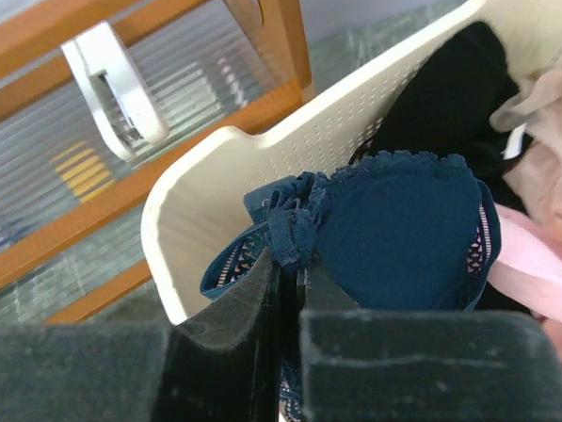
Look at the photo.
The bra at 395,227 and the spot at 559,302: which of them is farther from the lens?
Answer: the spot at 559,302
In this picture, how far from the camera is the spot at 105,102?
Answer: approx. 282 mm
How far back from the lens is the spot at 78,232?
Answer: approx. 281 mm
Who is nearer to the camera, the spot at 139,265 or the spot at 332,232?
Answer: the spot at 332,232
